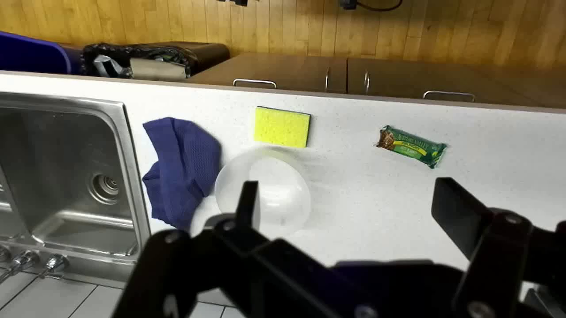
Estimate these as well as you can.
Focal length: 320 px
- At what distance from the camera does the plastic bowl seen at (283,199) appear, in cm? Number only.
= 73.8
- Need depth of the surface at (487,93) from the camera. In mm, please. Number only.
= 771
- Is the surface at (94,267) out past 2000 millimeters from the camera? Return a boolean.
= False
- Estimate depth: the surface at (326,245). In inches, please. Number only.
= 30.7
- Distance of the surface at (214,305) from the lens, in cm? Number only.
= 98.7
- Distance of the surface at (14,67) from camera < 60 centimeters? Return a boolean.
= False
